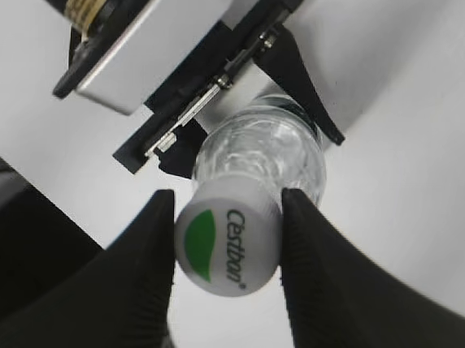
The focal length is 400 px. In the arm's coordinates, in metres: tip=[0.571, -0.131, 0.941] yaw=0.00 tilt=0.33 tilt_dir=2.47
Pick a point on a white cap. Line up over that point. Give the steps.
White cap: pixel (228, 250)
Spot straight below the gripper: (229, 221)
Offset right in the image ≈ 0.004 m
Offset up in the image ≈ 0.000 m
Image right, in the arm's axes = (cos(yaw), sin(yaw)) = (cos(0.00), sin(0.00)) = (1.000, 0.000)
Image up, in the arm's axes = (-sin(yaw), cos(yaw)) = (0.000, 1.000)
Move = offset right × image right + offset up × image up = 0.004 × (1.000, 0.000) + 0.000 × (0.000, 1.000) = (0.004, 0.000) m
New position = tip + move = (0.571, -0.131) + (0.004, 0.000) = (0.575, -0.131) m
Length of the move = √(0.004² + 0.000²) = 0.004 m
Lined up to begin with (within 0.02 m)? 0.004 < 0.02, so yes
